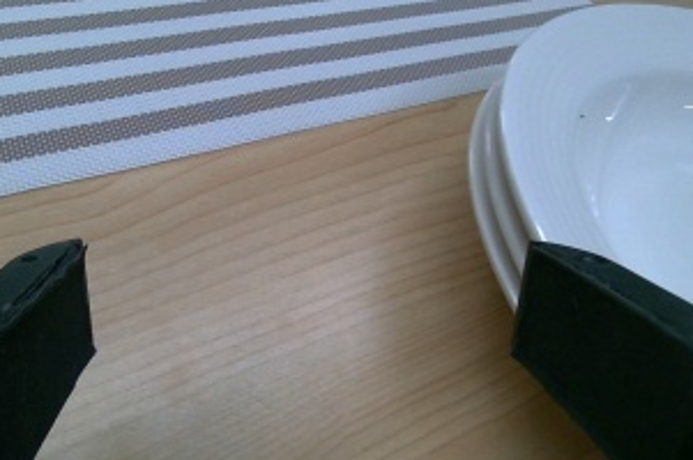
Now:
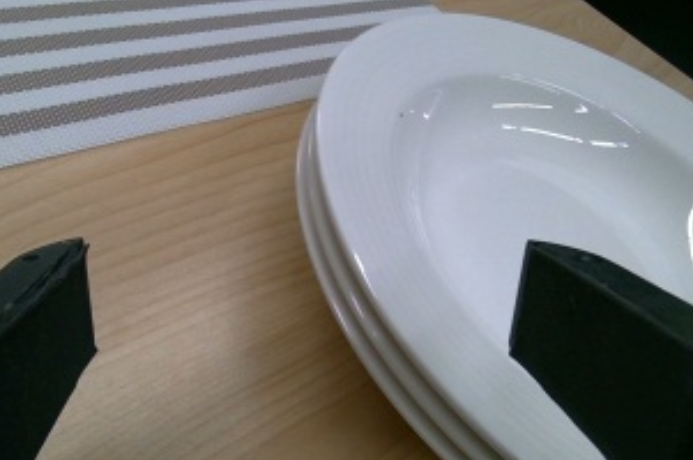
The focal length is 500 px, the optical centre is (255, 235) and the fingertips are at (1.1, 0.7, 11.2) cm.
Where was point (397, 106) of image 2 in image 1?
[581, 101]
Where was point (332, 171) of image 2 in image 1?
[520, 164]
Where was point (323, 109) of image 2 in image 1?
[507, 99]
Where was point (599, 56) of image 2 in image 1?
out of view
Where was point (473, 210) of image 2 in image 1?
[657, 219]
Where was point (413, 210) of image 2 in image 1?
[599, 216]
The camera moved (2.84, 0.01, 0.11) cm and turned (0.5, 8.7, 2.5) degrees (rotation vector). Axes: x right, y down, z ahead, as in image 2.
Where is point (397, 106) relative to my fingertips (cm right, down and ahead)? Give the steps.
Match in image 1: (581, 101)
Lens distortion: small
Corrected for the turn = (581, 101) rotated by (-0.5, -8.7, -2.5) degrees = (476, 105)
Parallax in x = 476 - 397 = 79 px
Pixels from centre = 476 - 255 = 221 px
Depth = (focal length × move right - pixels from centre × move ahead) / parallax = (500 × 2.84 - 221 × 0.11) / 79 = (1420 - 24.31) / 79 = 1395.69 / 79 = 17.7 cm
Right of the camera = (x - centre x) × depth / focal length = (397 - 255) × 17.7 / 500 = 5.0 cm
Down from the camera = (y - centre y) × depth / focal length = (106 - 235) × 17.7 / 500 = -4.6 cm
Offset = (right, down, depth) - fingertips = (5.0, -4.6, 17.7) - (1.1, 0.7, 11.2) = (3.9, -5.3, 6.5) cm
If I closed now, would that point be between the fingertips? no
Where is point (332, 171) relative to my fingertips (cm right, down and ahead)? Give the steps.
Match in image 1: (520, 164)
Lens distortion: small
Corrected for the turn = (520, 164) rotated by (-0.5, -8.7, -2.5) degrees = (426, 164)
Parallax in x = 426 - 332 = 94 px
Pixels from centre = 426 - 255 = 171 px
Depth = (focal length × move right - pixels from centre × move ahead) / parallax = (500 × 2.84 - 171 × 0.11) / 94 = (1420 - 18.81) / 94 = 1401.19 / 94 = 14.9 cm
Right of the camera = (x - centre x) × depth / focal length = (332 - 255) × 14.9 / 500 = 2.3 cm
Down from the camera = (y - centre y) × depth / focal length = (171 - 235) × 14.9 / 500 = -1.9 cm
Offset = (right, down, depth) - fingertips = (2.3, -1.9, 14.9) - (1.1, 0.7, 11.2) = (1.2, -2.6, 3.7) cm
If I closed now, would that point be between the fingertips? no
